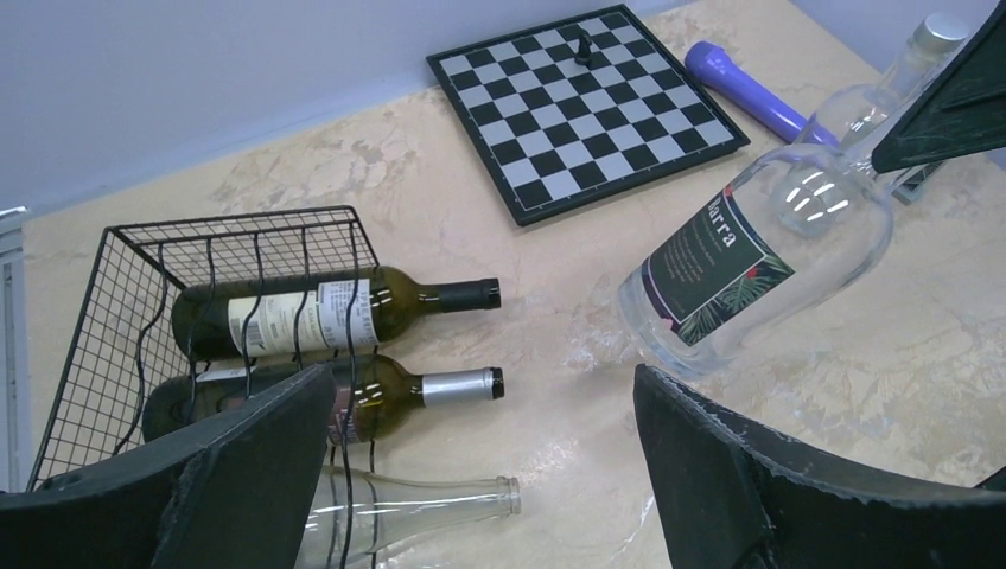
Jaw opening for the paper label at (714, 267)? Use centimetres. Return JSON.
Answer: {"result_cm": 7.7}
Give the 3D distance separating the paper label at (714, 267) and the chessboard at (581, 130). Use centimetres. Return JSON.
Answer: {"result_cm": 38.1}
Depth comparison between the paper label at (714, 267) and the wine bottle at (396, 391): which is farther? Return JSON.
Answer: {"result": "wine bottle"}
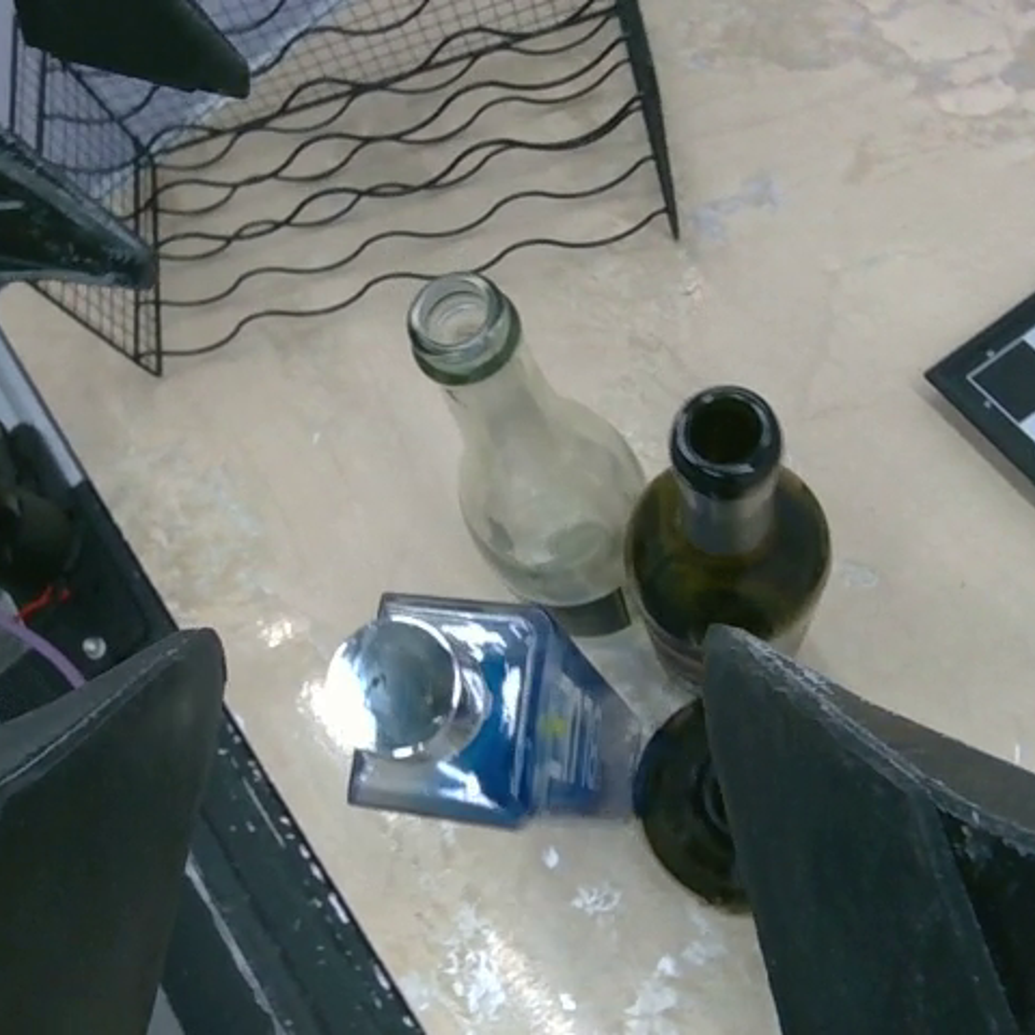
Jaw opening for the shiny cap at (391, 673)? Use centimetres. Return JSON.
Answer: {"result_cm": 2.5}
Give the 3D distance separating the blue bottle at (501, 738) and the shiny cap at (391, 673). Use centimetres. Return JSON.
Answer: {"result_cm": 3.6}
Depth comparison between the blue bottle and the rack: which is farther? Return JSON.
Answer: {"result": "rack"}
